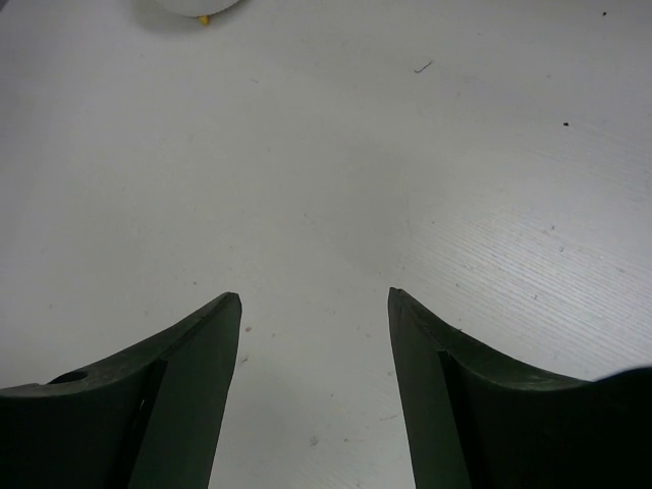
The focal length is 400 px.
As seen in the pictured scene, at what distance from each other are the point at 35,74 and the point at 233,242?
35.6cm

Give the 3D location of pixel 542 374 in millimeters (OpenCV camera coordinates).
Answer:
(39, 23, 73)

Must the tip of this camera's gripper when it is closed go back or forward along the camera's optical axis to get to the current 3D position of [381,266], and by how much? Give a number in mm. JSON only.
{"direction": "forward", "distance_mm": 197}

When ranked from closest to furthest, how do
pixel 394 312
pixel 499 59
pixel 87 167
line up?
pixel 394 312, pixel 499 59, pixel 87 167

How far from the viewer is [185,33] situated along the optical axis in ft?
1.478

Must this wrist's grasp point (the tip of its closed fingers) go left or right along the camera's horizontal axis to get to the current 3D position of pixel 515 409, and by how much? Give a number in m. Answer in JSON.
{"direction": "right", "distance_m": 0.028}

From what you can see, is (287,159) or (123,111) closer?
(287,159)

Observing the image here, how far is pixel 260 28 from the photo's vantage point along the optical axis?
0.430 m

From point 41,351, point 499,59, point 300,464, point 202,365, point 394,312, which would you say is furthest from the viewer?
point 41,351

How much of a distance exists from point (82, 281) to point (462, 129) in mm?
398

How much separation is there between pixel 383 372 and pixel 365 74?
0.909 feet

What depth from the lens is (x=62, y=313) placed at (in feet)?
1.321

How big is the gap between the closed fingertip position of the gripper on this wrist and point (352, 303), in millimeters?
199

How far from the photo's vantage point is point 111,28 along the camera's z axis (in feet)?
1.565

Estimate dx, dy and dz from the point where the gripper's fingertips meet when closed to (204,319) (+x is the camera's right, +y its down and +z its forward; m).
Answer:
(-0.029, 0.001, -0.037)

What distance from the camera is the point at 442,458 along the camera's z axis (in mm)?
82

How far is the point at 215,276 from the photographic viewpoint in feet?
1.236

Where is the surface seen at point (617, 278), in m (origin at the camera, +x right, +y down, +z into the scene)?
(0.223, 0.024, 0.306)

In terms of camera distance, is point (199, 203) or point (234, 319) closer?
point (234, 319)

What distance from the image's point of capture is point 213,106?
1.378 ft

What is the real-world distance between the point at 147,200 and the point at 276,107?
0.534ft

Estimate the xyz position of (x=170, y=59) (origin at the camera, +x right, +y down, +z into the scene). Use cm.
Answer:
(-17.6, -21.0, 44.7)

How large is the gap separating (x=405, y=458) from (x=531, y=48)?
370 mm

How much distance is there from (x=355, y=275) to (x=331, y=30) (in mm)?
255

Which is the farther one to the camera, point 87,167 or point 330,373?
point 87,167

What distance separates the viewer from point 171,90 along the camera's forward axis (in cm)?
43.6

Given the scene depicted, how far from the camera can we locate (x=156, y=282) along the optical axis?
38.8 centimetres
